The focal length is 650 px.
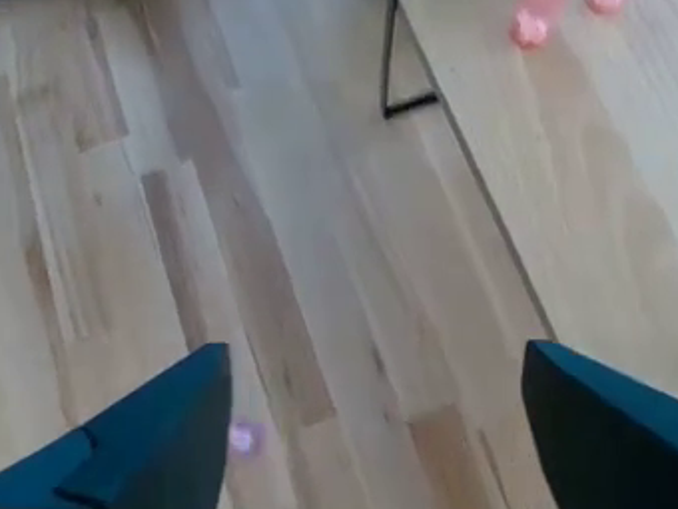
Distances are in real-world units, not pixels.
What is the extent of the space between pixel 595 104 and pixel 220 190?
28.1 cm

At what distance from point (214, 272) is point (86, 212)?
0.379 feet

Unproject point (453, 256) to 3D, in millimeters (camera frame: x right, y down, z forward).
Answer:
(86, 2, 491)

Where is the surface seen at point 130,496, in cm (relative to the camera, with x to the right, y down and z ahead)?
(-2.0, 2.4, 6.2)

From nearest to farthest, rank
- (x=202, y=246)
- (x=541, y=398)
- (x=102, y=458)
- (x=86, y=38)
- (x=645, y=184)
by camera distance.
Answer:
1. (x=102, y=458)
2. (x=541, y=398)
3. (x=645, y=184)
4. (x=202, y=246)
5. (x=86, y=38)

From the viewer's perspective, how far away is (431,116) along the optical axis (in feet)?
1.731

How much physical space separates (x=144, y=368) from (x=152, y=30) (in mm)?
291

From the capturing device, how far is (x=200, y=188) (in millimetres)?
511

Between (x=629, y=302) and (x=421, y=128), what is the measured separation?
247 mm

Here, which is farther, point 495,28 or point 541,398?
point 495,28

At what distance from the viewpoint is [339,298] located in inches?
19.00

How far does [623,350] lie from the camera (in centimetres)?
32.0

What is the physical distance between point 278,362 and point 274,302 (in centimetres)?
4.5

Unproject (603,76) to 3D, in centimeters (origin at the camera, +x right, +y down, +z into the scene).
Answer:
(14.8, -9.9, 36.5)

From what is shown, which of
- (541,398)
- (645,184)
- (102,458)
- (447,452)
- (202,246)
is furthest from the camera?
(202,246)

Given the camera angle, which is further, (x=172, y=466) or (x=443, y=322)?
(x=443, y=322)

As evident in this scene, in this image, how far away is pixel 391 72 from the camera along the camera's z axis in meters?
0.540

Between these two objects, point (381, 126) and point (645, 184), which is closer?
point (645, 184)

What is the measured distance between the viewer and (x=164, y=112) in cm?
53.3

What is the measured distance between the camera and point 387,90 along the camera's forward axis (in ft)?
1.625

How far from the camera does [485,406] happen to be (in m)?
0.457

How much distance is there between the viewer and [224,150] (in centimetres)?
52.2

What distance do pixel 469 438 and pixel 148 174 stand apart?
31.6 cm
